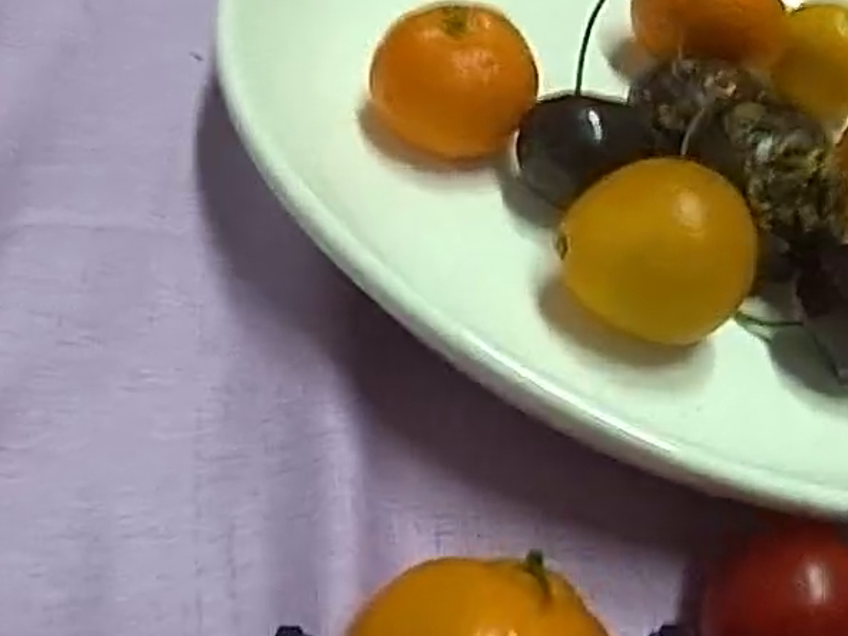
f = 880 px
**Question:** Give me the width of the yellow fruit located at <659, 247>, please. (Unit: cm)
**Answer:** Roughly 3.5 centimetres

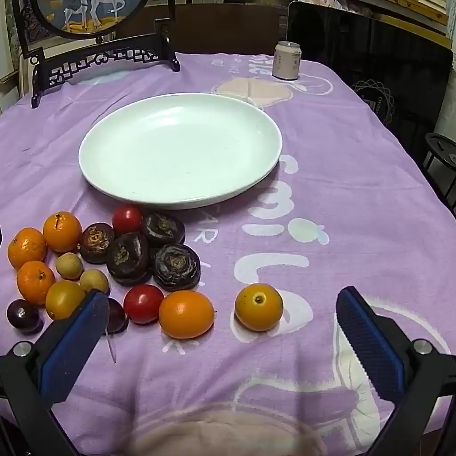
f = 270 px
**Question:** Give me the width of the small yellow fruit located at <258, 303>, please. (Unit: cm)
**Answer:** Roughly 3.4 centimetres

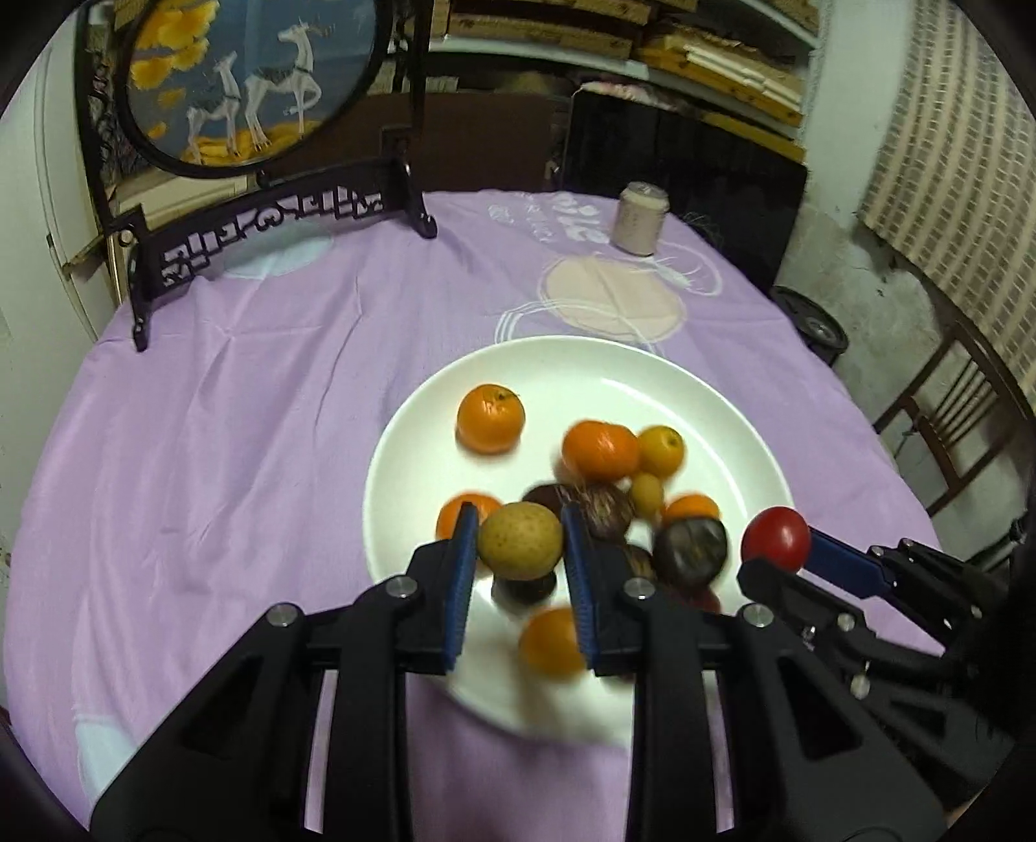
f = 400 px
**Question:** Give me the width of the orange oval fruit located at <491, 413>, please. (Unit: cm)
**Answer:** Roughly 3.9 centimetres

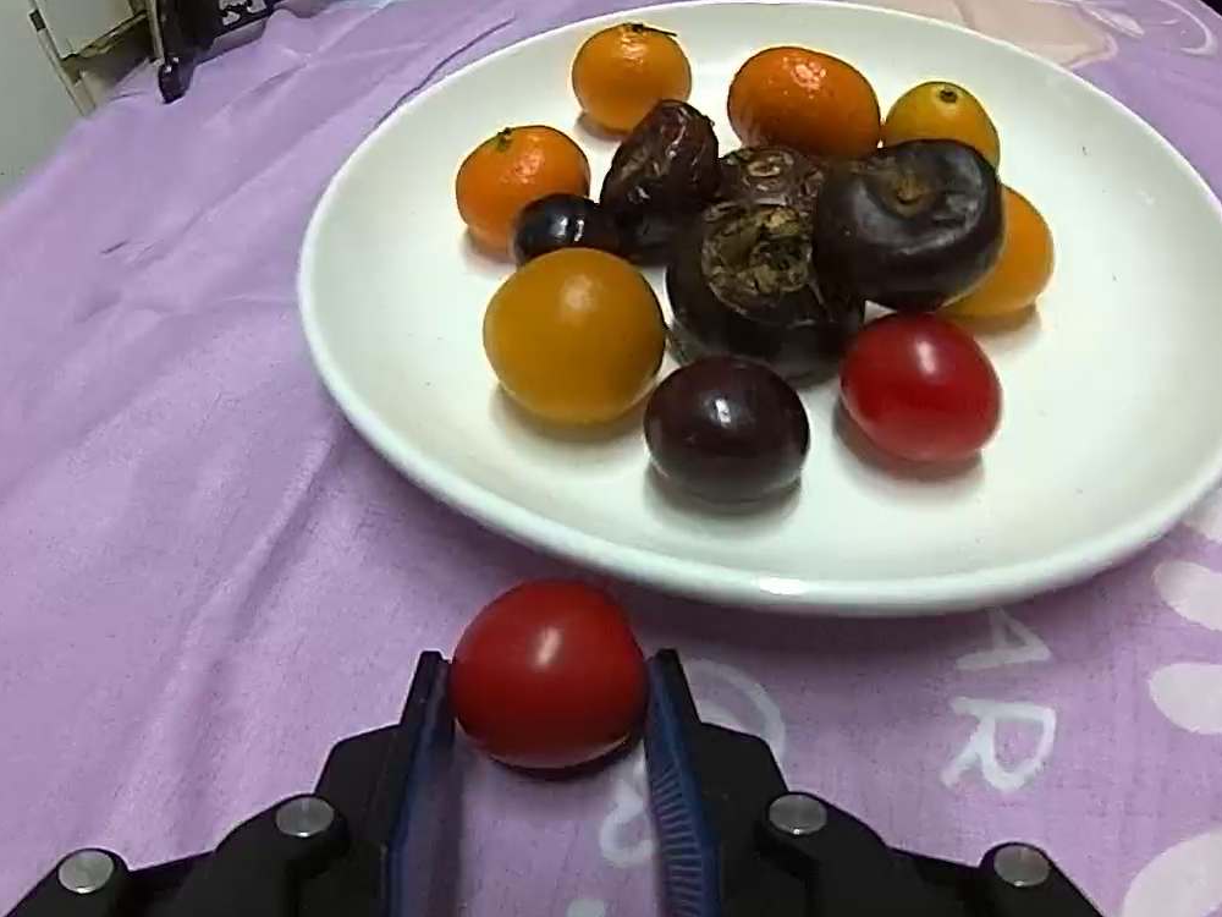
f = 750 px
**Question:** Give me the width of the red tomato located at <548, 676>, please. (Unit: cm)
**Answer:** Roughly 3.0 centimetres

